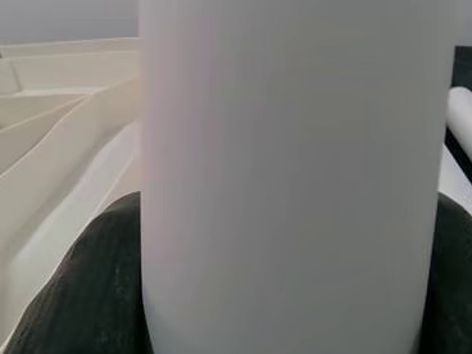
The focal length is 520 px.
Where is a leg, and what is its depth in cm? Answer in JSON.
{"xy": [307, 109], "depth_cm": 5.4}
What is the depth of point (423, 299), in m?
0.062
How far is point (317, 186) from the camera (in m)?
0.054
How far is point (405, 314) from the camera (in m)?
0.060
